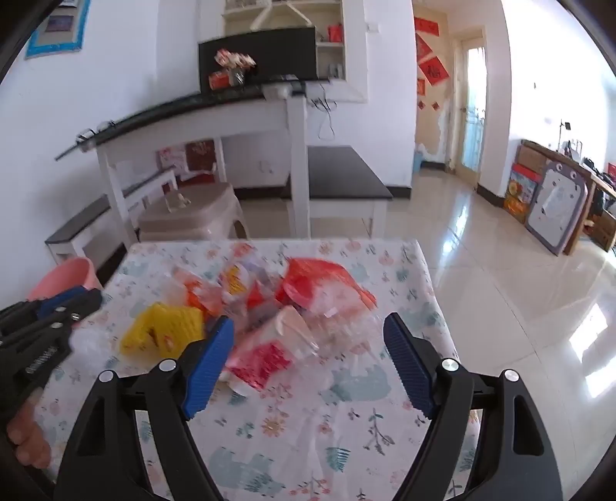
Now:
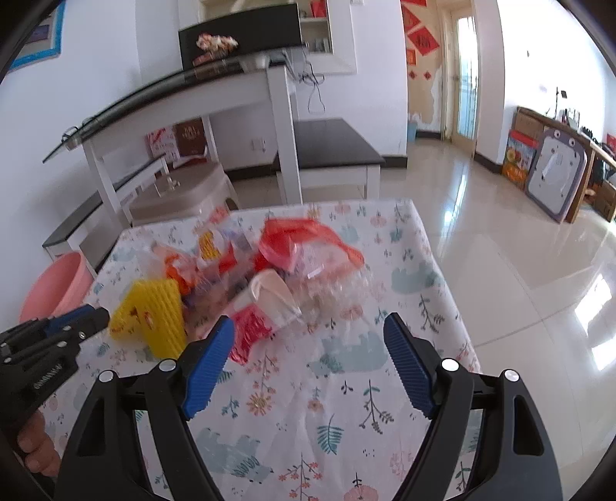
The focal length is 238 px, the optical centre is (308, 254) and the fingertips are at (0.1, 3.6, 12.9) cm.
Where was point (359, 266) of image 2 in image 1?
[371, 307]
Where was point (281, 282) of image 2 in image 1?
[299, 318]
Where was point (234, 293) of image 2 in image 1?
[256, 325]
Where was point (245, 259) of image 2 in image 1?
[272, 297]
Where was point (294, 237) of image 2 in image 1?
[316, 280]
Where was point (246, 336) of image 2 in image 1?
[265, 365]
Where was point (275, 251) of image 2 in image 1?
[298, 292]
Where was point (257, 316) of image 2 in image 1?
[277, 349]
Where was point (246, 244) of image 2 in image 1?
[266, 277]
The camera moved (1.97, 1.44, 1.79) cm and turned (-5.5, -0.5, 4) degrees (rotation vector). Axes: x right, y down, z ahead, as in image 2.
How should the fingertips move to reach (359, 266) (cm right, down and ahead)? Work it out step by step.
Match in image 1: (371, 307)
Lens distortion: too large to triangulate
Estimated depth ≈ 19.6 cm
Right of the camera = (x - centre x) × depth / focal length = (359 - 308) × 19.6 / 238 = 4.2 cm
Down from the camera = (y - centre y) × depth / focal length = (266 - 254) × 19.6 / 238 = 1.0 cm
From the fingertips = (right, down, depth) - fingertips = (4.2, 1.0, 19.6) - (0.1, 3.6, 12.9) = (4.1, -2.6, 6.7) cm
Between the fingers? no
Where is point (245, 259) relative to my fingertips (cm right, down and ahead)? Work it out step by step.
Match in image 1: (272, 297)
Lens distortion: small
Corrected for the turn = (272, 297) rotated by (5.5, 0.5, -4) degrees = (277, 276)
Disparity in x = 277 - 245 = 32 px
Pixels from centre = 277 - 308 = -31 px
Depth = (focal length × move right - pixels from centre × move ahead) / disparity = (238 × 1.97 - (-31) × 1.79) / 32 = (468.86 - (-55.49)) / 32 = 524.35 / 32 = 16.4 cm
Right of the camera = (x - centre x) × depth / focal length = (245 - 308) × 16.4 / 238 = -4.3 cm
Down from the camera = (y - centre y) × depth / focal length = (259 - 254) × 16.4 / 238 = 0.3 cm
From the fingertips = (right, down, depth) - fingertips = (-4.3, 0.3, 16.4) - (0.1, 3.6, 12.9) = (-4.4, -3.3, 3.5) cm
Between the fingers? no
